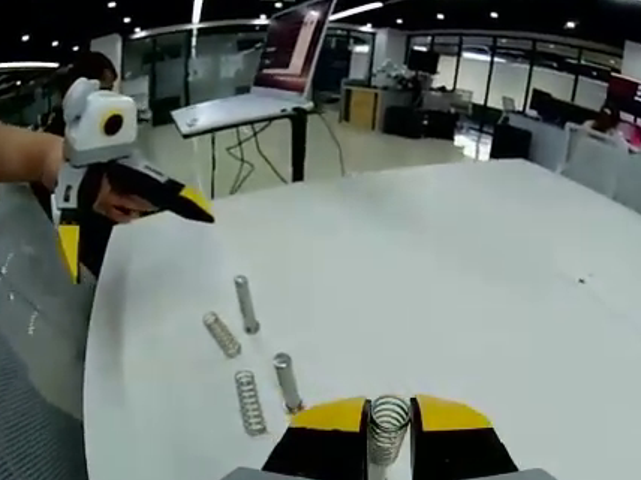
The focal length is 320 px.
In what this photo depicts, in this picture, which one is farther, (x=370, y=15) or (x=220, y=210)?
(x=370, y=15)

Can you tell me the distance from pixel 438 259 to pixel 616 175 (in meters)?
0.878

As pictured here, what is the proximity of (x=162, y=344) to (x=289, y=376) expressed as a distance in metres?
0.160

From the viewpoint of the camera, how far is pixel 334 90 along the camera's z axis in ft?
17.443

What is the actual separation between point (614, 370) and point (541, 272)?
18.4 centimetres

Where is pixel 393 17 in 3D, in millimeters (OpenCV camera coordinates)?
(1176, -4400, 4985)

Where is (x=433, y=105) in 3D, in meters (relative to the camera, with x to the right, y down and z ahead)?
(1.790, -2.292, 4.729)

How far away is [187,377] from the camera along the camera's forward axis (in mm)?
239

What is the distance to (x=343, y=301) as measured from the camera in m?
0.325

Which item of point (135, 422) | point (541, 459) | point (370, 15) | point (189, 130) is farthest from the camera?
point (370, 15)

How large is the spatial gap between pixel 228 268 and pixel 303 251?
99 mm

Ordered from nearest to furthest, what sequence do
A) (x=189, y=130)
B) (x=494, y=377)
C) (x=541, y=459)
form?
(x=541, y=459), (x=494, y=377), (x=189, y=130)

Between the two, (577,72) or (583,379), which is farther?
(577,72)

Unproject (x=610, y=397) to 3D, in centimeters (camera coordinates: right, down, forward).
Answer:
(26.0, 14.5, 17.2)

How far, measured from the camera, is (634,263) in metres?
0.365

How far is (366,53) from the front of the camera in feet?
17.255

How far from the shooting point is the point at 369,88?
4724 millimetres

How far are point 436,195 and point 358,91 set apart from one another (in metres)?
4.798

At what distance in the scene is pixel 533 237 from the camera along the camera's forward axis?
44.7 centimetres

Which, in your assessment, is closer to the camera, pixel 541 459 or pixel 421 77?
pixel 541 459

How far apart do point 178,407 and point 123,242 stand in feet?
1.126

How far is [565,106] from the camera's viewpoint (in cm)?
331.5

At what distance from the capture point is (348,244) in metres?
0.429
